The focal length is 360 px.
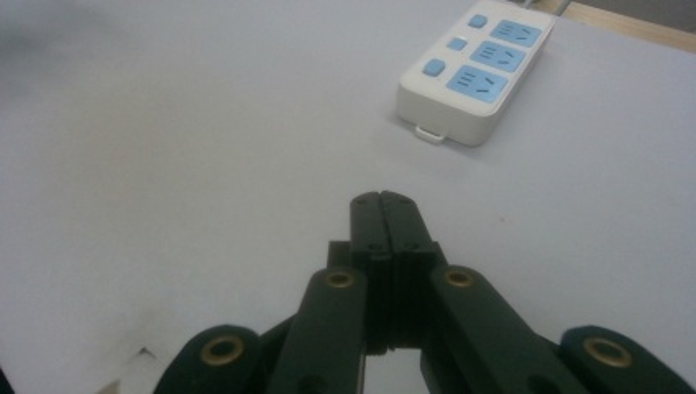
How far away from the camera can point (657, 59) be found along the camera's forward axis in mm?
322

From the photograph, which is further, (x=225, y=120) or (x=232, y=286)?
(x=225, y=120)

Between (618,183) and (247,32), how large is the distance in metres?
0.337

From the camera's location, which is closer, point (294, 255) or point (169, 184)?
point (294, 255)

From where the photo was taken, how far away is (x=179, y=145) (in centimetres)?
25.3

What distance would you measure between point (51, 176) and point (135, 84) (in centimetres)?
10.4

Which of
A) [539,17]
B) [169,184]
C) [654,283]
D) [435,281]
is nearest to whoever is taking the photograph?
[435,281]

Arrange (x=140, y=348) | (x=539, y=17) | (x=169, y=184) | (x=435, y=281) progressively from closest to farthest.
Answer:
1. (x=435, y=281)
2. (x=140, y=348)
3. (x=169, y=184)
4. (x=539, y=17)

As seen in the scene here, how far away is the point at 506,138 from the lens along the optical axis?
25.7cm

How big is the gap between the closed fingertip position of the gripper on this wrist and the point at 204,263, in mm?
125

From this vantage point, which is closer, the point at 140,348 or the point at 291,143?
the point at 140,348

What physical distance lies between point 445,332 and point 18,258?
24.1 centimetres

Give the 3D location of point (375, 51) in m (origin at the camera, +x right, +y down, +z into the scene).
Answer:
(0.026, -0.134, 0.329)

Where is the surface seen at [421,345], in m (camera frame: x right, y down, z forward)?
(0.016, 0.033, 0.079)

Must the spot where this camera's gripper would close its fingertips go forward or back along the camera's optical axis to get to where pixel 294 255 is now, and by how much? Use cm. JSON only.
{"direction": "forward", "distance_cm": 8.7}

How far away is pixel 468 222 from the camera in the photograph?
21.3cm

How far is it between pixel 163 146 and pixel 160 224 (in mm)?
68

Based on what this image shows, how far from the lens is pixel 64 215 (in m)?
0.215

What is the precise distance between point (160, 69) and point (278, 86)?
11.0 cm

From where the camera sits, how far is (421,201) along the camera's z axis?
0.731 feet

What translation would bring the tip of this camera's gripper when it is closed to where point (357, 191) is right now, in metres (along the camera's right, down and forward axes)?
(-0.003, -0.010, 0.115)

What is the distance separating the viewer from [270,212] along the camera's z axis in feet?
0.712

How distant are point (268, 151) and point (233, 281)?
97mm

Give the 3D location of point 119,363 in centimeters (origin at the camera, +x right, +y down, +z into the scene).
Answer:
(-10.6, 7.8, 16.4)

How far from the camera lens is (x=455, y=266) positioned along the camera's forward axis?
0.075 meters

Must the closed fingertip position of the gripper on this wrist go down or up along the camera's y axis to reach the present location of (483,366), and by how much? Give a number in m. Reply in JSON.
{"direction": "down", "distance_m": 0.017}

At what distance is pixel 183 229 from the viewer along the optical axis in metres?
0.209
